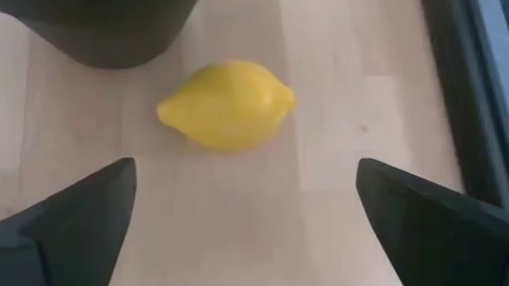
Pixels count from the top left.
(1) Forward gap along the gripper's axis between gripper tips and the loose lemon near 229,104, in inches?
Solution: 1.9 inches
